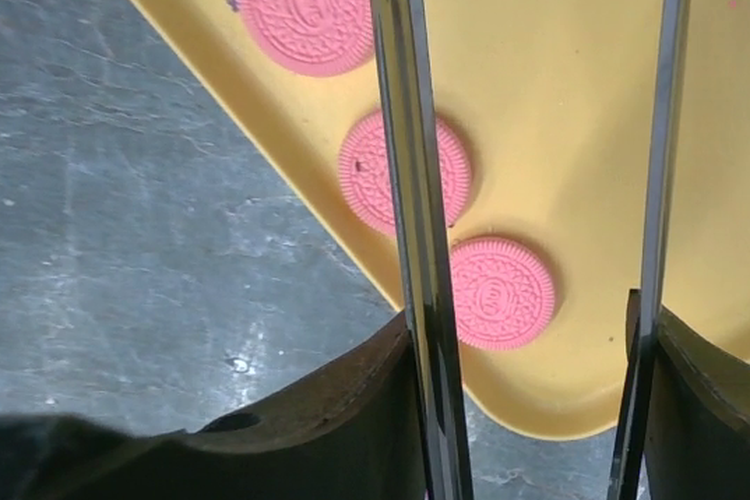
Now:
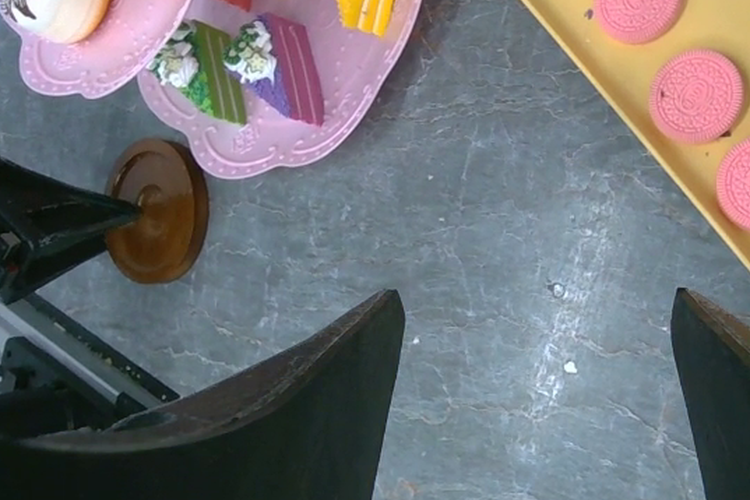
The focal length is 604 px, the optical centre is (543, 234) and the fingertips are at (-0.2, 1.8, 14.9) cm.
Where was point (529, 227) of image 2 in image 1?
[187, 290]
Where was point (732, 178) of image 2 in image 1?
[452, 287]
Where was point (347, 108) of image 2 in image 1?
out of view
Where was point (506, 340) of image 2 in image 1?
[180, 410]
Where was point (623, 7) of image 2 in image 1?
[289, 17]
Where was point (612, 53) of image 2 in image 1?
[277, 81]
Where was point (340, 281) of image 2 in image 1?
out of view
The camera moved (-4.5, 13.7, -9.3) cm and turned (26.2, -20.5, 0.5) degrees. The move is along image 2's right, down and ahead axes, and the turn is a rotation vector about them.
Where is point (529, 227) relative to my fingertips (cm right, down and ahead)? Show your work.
Match in image 1: (187, 290)
Lens distortion: small
Without the rotation = (187, 290) rotated by (-26.2, 20.5, -0.5) degrees = (410, 578)
Disparity in y = 578 - 227 = 351 px
Pixels from centre = 578 - 234 = 344 px
Depth = (focal length * move down - pixels from centre * move ahead) / disparity = (604 * 13.7 - 344 * (-9.3)) / 351 = (8274.8 - (-3199.2)) / 351 = 11474 / 351 = 32.7 cm
Right of the camera = (x - centre x) * depth / focal length = (529 - 543) * 32.7 / 604 = -0.8 cm
Down from the camera = (y - centre y) * depth / focal length = (227 - 234) * 32.7 / 604 = -0.4 cm
From the fingertips = (right, down, depth) - fingertips = (-0.8, -0.4, 32.7) - (-0.2, 1.8, 14.9) = (-0.6, -2.2, 17.8) cm
Would the fingertips close on that exact spot? no
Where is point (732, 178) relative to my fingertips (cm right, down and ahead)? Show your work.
Match in image 1: (452, 287)
Lens distortion: small
Without the rotation = (452, 287) rotated by (-26.2, 20.5, -0.5) degrees = (680, 606)
Disparity in y = 606 - 178 = 428 px
Pixels from centre = 606 - 234 = 372 px
Depth = (focal length * move down - pixels from centre * move ahead) / disparity = (604 * 13.7 - 372 * (-9.3)) / 428 = (8274.8 - (-3459.6)) / 428 = 11734.4 / 428 = 27.4 cm
Right of the camera = (x - centre x) * depth / focal length = (732 - 543) * 27.4 / 604 = 8.6 cm
Down from the camera = (y - centre y) * depth / focal length = (178 - 234) * 27.4 / 604 = -2.5 cm
From the fingertips = (right, down, depth) - fingertips = (8.6, -2.5, 27.4) - (-0.2, 1.8, 14.9) = (8.8, -4.3, 12.5) cm
Would the fingertips close on that exact spot? no
